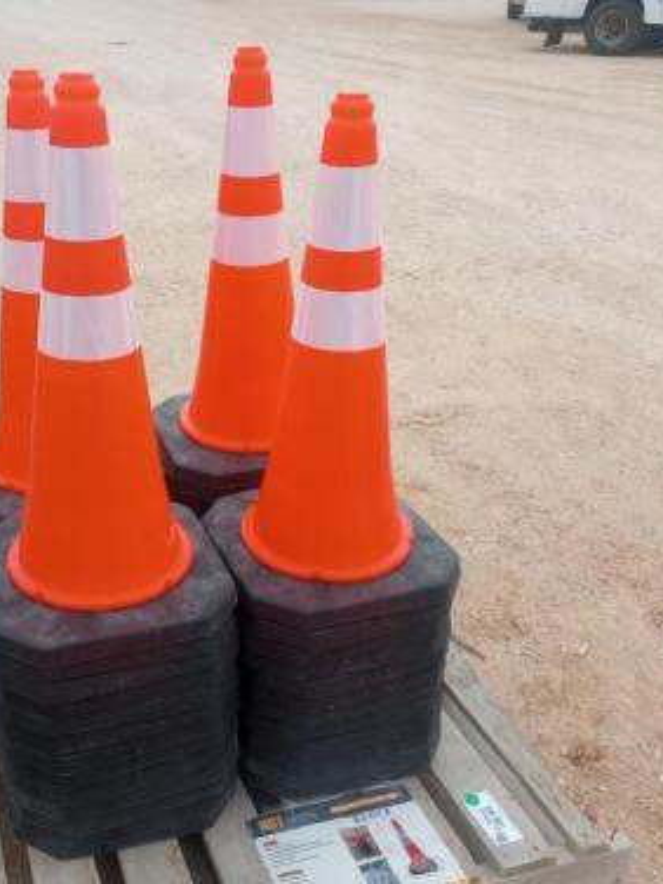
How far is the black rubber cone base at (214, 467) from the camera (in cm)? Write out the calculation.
Opposite edges: (153, 409), (256, 486)
Actual span: about 31.8 cm
Apparent span = sqrt((256 - 153)^2 + (486 - 409)^2) = 129 px
Focal length: about 980 px
Depth = focal length * actual span / apparent span = 980 * 31.8 / 129 = 241.6 cm
